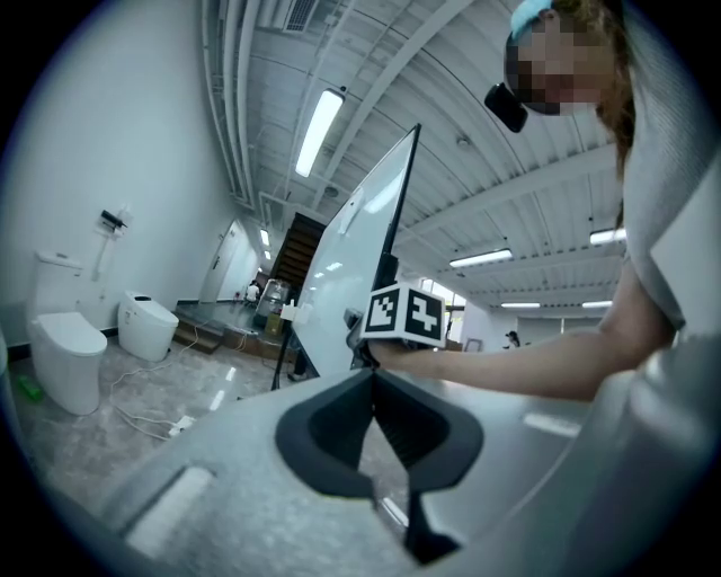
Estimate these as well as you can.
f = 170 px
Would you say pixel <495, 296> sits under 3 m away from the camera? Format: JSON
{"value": false}
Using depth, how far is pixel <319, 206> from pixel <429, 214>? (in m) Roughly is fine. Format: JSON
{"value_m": 2.0}
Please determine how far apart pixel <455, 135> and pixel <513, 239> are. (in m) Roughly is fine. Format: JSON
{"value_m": 2.0}
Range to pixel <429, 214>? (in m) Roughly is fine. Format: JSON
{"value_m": 2.5}
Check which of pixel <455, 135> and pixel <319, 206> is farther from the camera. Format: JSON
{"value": "pixel <319, 206>"}
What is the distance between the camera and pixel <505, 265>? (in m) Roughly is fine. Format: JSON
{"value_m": 2.9}
